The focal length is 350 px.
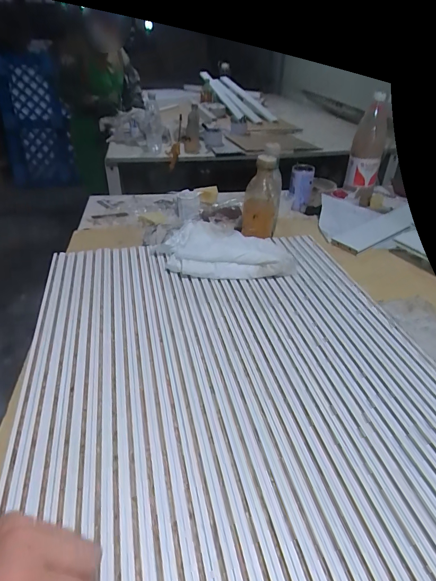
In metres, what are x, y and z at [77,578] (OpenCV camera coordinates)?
(-0.086, 0.177, 0.217)

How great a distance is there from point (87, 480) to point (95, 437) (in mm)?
44

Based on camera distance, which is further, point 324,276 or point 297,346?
point 324,276

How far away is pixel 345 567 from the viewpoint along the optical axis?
281 mm

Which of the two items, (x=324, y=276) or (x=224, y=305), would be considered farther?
(x=324, y=276)

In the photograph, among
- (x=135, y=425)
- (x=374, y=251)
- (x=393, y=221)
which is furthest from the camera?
(x=393, y=221)

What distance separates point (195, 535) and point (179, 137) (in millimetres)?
1499

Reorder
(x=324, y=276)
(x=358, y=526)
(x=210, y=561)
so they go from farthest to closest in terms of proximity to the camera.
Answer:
(x=324, y=276) → (x=358, y=526) → (x=210, y=561)

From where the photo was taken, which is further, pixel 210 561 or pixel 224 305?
pixel 224 305

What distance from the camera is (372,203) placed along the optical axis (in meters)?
1.061

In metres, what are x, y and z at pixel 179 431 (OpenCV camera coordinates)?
(-0.041, 0.149, 0.374)

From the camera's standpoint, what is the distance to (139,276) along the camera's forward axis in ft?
1.981

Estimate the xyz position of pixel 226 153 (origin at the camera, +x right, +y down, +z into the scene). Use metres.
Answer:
(0.034, -0.571, 1.473)

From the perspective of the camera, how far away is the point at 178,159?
1381 millimetres

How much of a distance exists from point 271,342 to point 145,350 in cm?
17.1

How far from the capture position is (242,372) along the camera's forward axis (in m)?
0.445

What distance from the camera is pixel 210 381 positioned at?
1.392 feet

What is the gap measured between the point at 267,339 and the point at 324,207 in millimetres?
578

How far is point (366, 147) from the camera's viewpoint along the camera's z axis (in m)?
0.987

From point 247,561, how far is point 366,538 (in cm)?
10.4

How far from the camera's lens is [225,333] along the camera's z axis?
1.646 ft

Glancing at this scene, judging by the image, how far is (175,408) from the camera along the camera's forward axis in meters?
0.396

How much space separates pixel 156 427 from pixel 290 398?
0.157 metres
